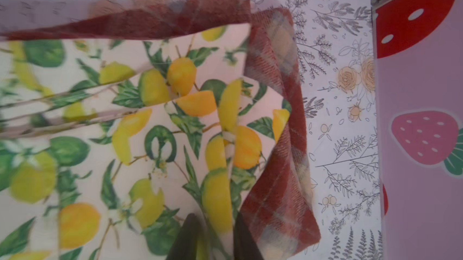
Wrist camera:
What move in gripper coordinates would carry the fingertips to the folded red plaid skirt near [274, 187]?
Shift 51 millimetres right, 24 millimetres down and 47 millimetres forward.

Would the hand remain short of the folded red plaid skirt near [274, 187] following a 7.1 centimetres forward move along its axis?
No

